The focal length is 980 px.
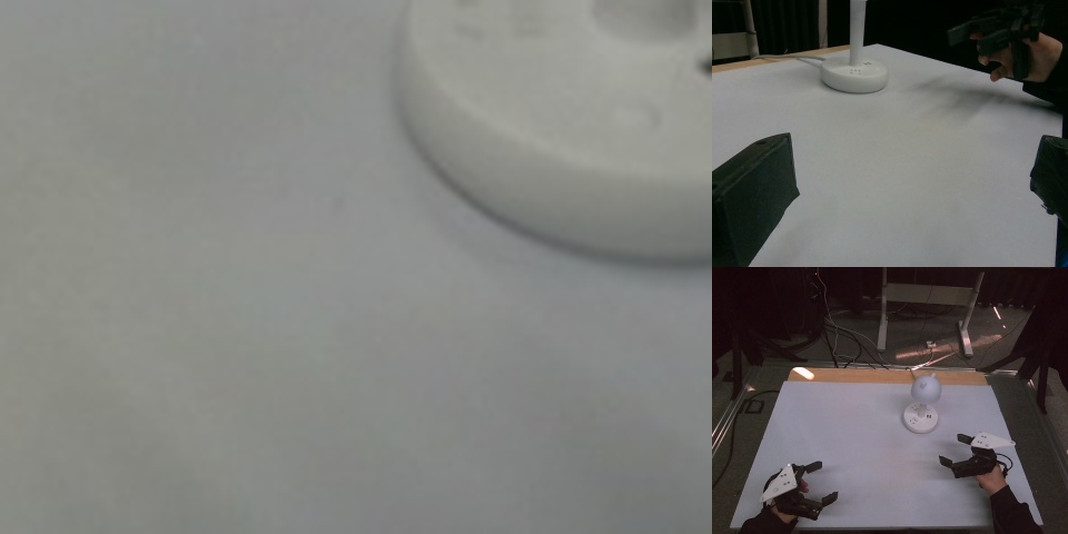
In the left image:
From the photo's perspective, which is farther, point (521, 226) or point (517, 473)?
point (521, 226)

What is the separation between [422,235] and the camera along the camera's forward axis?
0.773 feet

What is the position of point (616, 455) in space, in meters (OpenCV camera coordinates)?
(0.049, 0.036, 0.197)

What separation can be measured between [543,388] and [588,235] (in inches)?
1.47

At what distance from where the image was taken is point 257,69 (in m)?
0.279

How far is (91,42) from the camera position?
287 millimetres

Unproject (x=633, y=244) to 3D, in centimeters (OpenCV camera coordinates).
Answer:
(6.0, -0.5, 22.0)

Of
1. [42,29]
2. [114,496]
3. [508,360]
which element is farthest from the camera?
[42,29]

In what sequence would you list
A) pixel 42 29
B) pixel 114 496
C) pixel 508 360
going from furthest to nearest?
pixel 42 29 → pixel 508 360 → pixel 114 496

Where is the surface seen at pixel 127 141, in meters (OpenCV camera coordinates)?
(-0.062, -0.034, 0.258)

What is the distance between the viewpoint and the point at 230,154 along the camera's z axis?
25.5cm

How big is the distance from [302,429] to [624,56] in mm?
116

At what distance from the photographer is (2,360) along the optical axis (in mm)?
209

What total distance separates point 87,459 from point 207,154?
0.304 feet

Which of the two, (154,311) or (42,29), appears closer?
(154,311)

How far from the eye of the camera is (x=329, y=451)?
0.644ft

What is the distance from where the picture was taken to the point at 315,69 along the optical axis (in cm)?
27.9

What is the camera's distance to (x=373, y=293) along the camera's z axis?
223mm

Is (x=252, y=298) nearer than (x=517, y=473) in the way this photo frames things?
No

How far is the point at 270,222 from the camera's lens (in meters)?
0.238

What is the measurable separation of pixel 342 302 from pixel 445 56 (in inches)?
2.58
